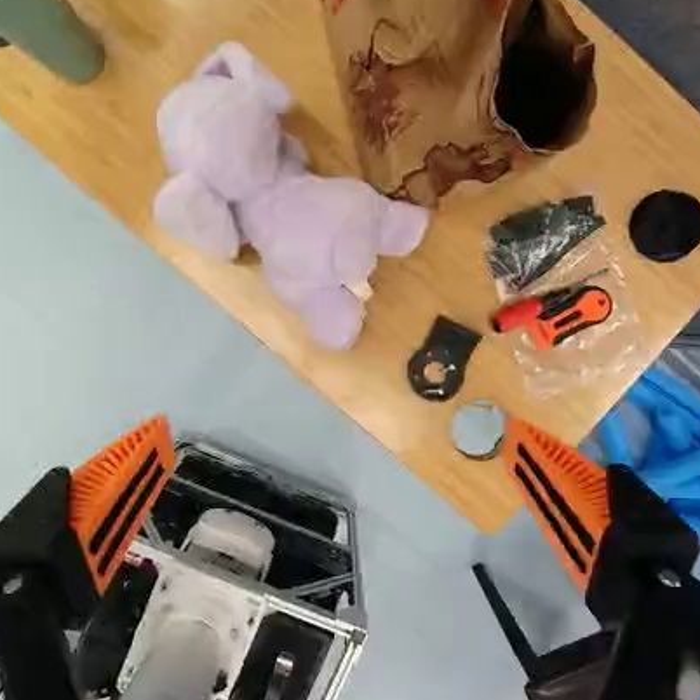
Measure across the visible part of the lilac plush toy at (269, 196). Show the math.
True size ~ 26.4 cm
Opposite edges: (162, 101), (368, 285)
Size in pixels = sqrt((368 - 162)**2 + (285 - 101)**2) = 276 px
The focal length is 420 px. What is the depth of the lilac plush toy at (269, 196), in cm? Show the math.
Depth = focal length * true size / size in pixels = 420 * 26.4 / 276 = 40.2 cm
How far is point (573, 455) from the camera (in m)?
0.148
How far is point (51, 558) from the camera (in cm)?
10.8
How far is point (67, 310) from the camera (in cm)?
126.0
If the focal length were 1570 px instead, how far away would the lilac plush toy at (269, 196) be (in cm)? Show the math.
Depth = focal length * true size / size in pixels = 1570 * 26.4 / 276 = 150.2 cm
